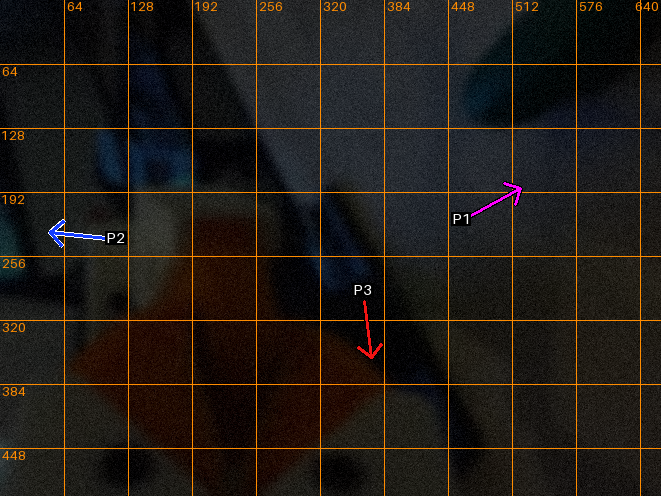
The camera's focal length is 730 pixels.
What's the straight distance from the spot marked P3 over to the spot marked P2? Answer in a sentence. I get 145.2 inches.
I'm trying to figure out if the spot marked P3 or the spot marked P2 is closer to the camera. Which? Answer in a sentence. The spot marked P3 is the nearer one.
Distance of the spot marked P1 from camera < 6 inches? no
